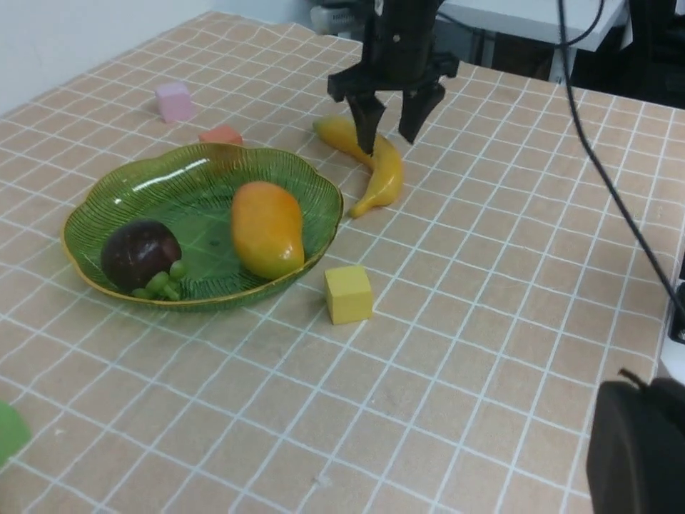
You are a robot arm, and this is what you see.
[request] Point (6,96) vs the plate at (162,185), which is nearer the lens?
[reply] the plate at (162,185)
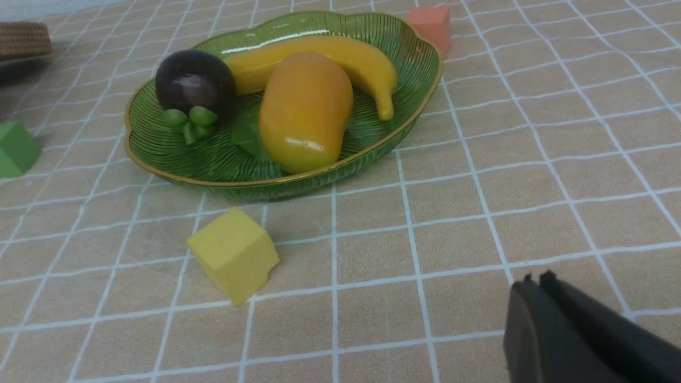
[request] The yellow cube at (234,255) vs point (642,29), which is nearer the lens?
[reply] the yellow cube at (234,255)
